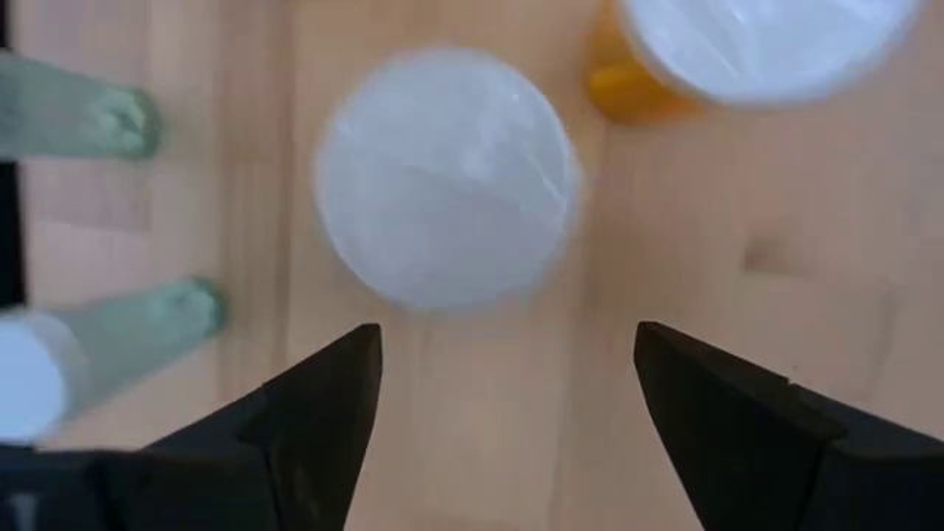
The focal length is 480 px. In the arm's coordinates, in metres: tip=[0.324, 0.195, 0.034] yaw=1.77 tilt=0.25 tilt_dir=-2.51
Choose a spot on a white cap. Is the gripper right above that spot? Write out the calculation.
White cap: pixel (40, 351)
Spot straight below the gripper: (518, 309)
Offset right in the picture ≈ -0.094 m
Offset up in the picture ≈ 0.003 m
Picture right, in the arm's axes = (cos(yaw), sin(yaw)) = (cos(1.77), sin(1.77)) = (-0.198, 0.980)
Picture up, in the arm's axes = (-sin(yaw), cos(yaw)) = (-0.980, -0.198)
Move = offset right · picture right + offset up · picture up = -0.094 · (-0.198, 0.980) + 0.003 · (-0.980, -0.198) = (0.016, -0.093) m
Goal = tip + move = (0.324, 0.195) + (0.016, -0.093) = (0.340, 0.102) m
Length of the move = √(0.016² + (-0.093)²) = 0.094 m
Lined up (within 0.02 m)? 0.094 ≥ 0.02, so no
